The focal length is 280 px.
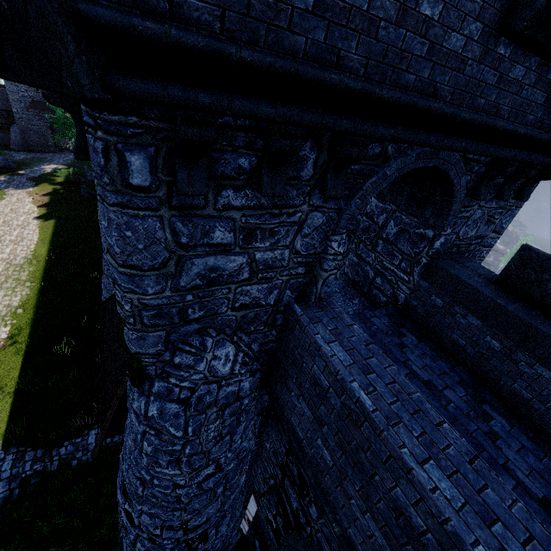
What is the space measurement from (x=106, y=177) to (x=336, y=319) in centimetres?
400

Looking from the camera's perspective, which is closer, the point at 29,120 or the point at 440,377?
the point at 440,377

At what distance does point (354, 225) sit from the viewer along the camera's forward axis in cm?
1055

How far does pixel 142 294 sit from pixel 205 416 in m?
2.58

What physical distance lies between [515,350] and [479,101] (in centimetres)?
442

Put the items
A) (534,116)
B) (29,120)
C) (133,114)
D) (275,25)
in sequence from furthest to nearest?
(29,120)
(534,116)
(133,114)
(275,25)

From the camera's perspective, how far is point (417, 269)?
6.71 meters

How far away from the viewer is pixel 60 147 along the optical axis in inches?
1651

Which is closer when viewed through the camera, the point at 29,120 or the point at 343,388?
the point at 343,388

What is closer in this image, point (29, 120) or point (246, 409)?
point (246, 409)

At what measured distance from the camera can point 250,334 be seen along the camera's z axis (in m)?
5.27

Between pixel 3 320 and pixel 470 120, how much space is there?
73.7 feet

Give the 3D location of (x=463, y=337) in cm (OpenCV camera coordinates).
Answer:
(409, 134, 598)

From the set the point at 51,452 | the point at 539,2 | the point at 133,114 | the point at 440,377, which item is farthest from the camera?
the point at 51,452

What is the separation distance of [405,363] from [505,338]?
1886 mm

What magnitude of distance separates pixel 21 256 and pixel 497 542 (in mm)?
28158

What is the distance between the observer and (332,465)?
4551mm

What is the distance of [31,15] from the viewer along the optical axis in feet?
5.44

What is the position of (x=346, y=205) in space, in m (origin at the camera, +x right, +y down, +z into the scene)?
(1.13, -1.12, 4.38)

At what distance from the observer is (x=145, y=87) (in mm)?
2150

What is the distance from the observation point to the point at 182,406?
4.67 meters

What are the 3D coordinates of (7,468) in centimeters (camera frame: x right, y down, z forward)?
(-1047, 755, 1076)

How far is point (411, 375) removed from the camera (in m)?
5.61
